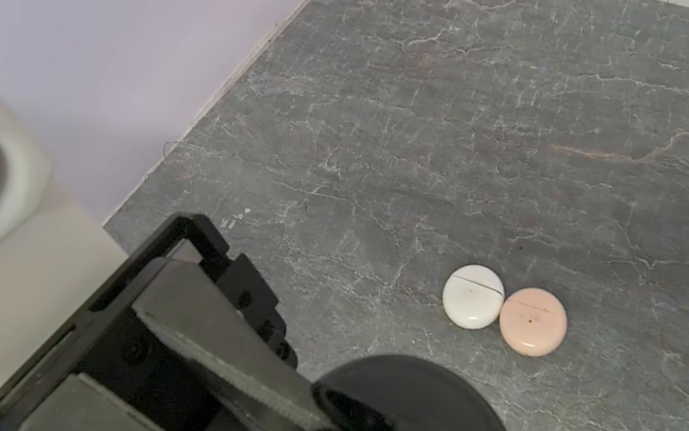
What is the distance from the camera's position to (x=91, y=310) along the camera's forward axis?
0.16m

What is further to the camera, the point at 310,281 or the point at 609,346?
the point at 310,281

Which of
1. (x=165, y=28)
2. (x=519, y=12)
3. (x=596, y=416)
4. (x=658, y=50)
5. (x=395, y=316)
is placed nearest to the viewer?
(x=596, y=416)

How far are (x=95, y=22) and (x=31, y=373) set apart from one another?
0.53 m

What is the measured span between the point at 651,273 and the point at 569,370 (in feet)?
0.32

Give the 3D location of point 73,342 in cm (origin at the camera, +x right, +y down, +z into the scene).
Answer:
(-7.8, 3.5, 14.9)

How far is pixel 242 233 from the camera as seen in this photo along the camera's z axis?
1.778ft

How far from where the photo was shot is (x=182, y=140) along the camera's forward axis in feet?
2.31

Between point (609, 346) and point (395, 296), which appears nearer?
point (609, 346)

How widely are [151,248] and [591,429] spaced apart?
31.5cm

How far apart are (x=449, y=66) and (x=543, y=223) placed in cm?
21.2

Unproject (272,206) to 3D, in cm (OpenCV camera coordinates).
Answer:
(-7.4, -0.7, 54.6)

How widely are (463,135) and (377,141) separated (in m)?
0.09

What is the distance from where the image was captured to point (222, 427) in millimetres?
171

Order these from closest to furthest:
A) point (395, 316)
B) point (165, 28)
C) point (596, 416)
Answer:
point (596, 416)
point (395, 316)
point (165, 28)

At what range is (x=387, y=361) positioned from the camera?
0.10 m

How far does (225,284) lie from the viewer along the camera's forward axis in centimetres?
18.3

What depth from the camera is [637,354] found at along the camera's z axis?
1.146ft

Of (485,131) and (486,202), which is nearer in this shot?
(486,202)

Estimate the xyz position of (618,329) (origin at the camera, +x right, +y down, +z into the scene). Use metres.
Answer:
(0.206, 0.080, 0.362)

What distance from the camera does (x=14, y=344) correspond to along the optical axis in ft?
0.47

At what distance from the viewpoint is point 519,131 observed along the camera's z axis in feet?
1.58
